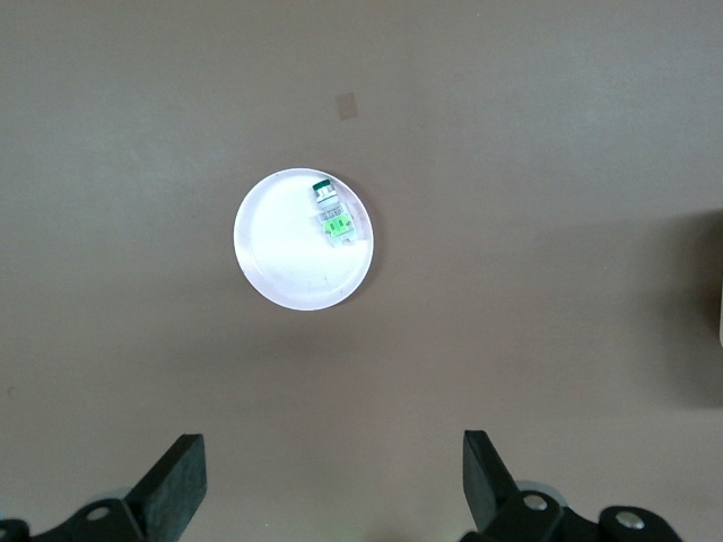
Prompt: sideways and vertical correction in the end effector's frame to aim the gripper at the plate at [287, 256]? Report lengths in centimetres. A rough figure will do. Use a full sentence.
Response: In the end effector's frame, pointing the fingers straight at the plate at [287, 256] calls for a shift of 9 cm left and 5 cm up.

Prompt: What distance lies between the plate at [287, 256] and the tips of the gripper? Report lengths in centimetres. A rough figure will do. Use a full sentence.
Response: The distance separating the plate at [287, 256] from the fingertips is 44 cm.

